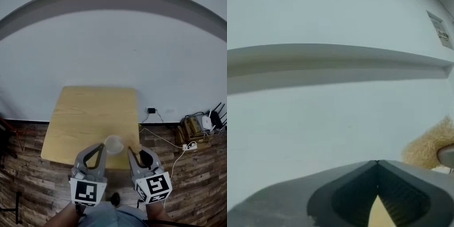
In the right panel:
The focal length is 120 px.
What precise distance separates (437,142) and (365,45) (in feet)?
2.090

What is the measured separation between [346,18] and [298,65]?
390 millimetres

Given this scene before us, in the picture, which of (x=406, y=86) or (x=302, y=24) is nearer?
(x=302, y=24)

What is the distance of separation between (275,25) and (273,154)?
2.015 feet

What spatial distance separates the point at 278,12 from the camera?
49.3 cm

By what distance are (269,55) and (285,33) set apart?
137mm

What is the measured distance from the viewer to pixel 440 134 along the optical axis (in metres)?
0.120

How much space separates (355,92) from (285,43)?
454 mm

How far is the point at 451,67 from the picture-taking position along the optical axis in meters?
0.987

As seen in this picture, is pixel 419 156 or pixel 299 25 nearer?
pixel 419 156

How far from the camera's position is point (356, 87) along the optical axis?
2.396 feet

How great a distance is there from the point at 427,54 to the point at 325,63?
2.770ft

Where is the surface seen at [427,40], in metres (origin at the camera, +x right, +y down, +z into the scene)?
(0.773, -0.681, 0.800)

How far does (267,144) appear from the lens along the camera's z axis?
1.891 feet

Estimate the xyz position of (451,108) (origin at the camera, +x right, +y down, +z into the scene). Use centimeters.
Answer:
(126.4, -2.3, 102.4)

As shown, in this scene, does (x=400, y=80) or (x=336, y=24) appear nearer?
(x=336, y=24)

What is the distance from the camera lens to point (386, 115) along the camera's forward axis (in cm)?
76.5

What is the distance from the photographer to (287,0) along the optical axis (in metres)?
0.509

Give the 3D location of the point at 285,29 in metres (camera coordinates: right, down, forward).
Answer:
(-0.284, -0.385, 0.498)

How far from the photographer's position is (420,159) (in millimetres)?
141

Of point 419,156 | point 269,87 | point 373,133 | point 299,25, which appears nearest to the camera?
point 419,156

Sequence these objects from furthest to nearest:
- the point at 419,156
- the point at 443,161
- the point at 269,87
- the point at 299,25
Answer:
the point at 269,87 → the point at 299,25 → the point at 419,156 → the point at 443,161

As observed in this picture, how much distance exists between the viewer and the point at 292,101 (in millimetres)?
629
